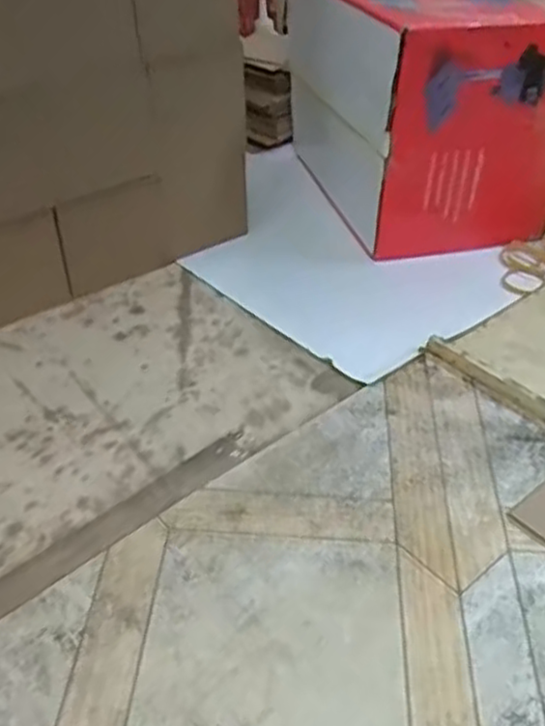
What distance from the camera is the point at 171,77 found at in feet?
2.356

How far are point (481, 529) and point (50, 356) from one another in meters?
0.410

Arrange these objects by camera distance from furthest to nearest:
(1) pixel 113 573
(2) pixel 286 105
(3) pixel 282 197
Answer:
(2) pixel 286 105
(3) pixel 282 197
(1) pixel 113 573

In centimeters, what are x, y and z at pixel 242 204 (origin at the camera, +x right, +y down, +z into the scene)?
(-3.5, -18.4, 85.1)

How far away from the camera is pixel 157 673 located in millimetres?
441

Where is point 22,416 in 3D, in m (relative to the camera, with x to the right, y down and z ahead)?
(-0.214, 0.046, 0.631)

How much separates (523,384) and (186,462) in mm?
303

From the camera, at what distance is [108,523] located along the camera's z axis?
1.759 ft

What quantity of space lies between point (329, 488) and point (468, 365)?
0.640 feet

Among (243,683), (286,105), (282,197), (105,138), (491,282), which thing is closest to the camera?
(243,683)

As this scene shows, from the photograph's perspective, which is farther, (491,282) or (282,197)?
(282,197)

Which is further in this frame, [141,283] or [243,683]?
[141,283]

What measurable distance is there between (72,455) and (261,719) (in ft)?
0.876

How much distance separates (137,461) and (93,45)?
0.361 meters

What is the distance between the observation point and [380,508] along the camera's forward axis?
0.543 metres

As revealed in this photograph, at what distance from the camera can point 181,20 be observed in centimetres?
70.3

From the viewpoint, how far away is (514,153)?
78.6cm

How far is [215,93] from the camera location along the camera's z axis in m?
0.757

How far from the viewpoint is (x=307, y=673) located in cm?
44.0

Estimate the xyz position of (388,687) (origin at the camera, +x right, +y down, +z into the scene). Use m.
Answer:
(0.069, 0.192, 0.434)

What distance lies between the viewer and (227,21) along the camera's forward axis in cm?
74.0

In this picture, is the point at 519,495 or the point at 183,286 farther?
the point at 183,286

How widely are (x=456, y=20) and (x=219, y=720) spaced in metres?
0.655
